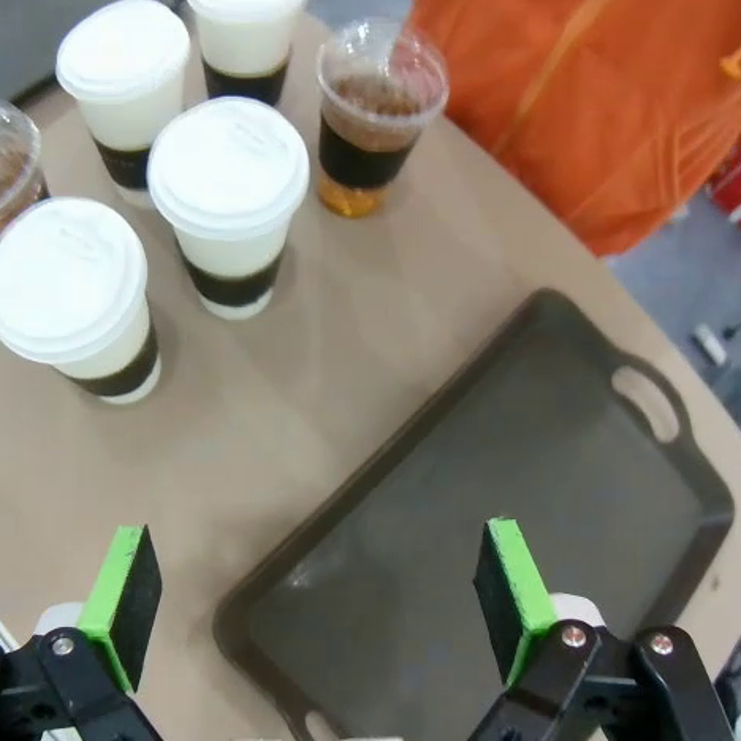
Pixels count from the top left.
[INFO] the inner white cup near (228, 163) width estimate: 3.1 in
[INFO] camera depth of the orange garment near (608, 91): 16.1 in
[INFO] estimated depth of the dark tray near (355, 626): 15.3 in
